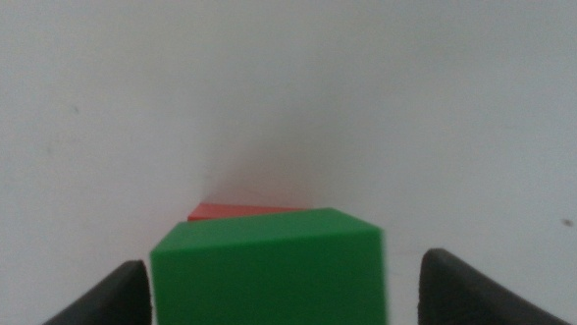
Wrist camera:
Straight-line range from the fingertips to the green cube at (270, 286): 14 millimetres.
